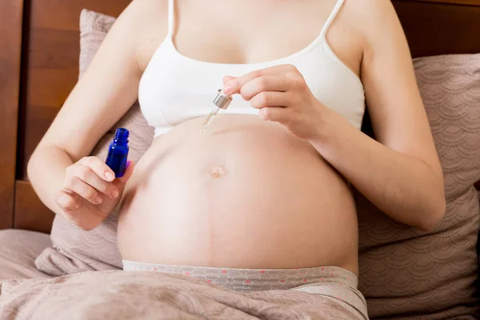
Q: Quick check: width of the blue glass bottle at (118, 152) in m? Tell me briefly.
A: 0.027 m wide.
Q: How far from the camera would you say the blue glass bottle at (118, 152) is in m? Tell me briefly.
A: The camera is 1.093 m from the blue glass bottle at (118, 152).
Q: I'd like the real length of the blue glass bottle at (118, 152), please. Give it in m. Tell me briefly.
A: Around 0.068 m long.
